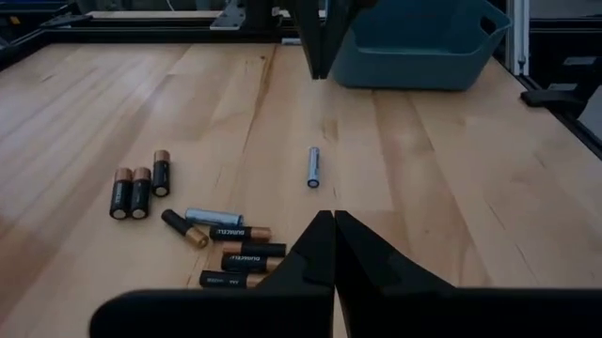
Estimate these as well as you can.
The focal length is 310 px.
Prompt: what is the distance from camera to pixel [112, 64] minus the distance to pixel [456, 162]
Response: From the viewpoint, pixel [112, 64] is farther than pixel [456, 162] by approximately 6.7 inches.

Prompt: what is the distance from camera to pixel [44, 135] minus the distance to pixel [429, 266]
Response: From the viewpoint, pixel [44, 135] is farther than pixel [429, 266] by approximately 4.5 inches.

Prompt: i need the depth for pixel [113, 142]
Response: Measured from the camera, pixel [113, 142] is 12.1 inches away.

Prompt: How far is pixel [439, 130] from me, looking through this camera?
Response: Pixel [439, 130] appears at a camera distance of 12.4 inches.

